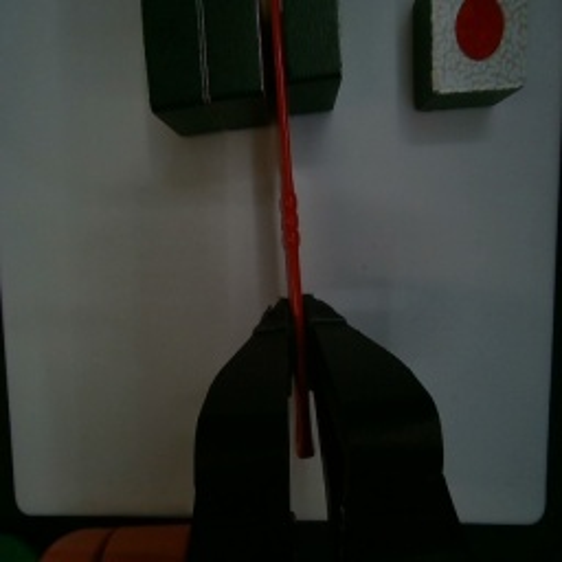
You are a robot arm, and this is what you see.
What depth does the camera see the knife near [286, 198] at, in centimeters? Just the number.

12.1

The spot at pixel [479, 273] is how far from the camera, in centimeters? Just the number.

16.0

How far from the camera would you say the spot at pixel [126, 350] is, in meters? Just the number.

0.169

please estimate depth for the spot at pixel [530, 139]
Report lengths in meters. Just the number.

0.154

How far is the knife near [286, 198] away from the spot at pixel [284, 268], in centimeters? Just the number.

4.5

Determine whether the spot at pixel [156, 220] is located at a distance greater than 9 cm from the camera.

Yes

